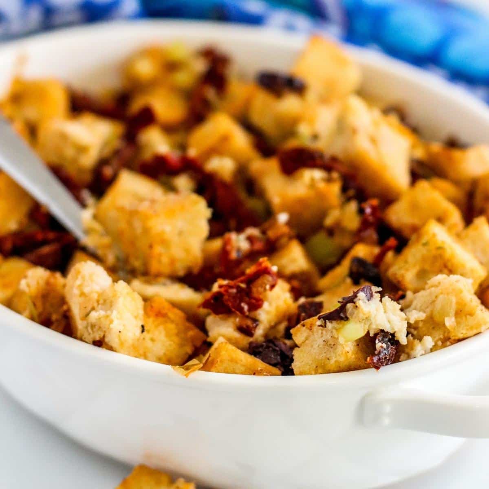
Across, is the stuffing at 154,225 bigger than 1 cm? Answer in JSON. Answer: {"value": true}
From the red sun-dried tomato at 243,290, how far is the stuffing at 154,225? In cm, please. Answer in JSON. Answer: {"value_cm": 3}
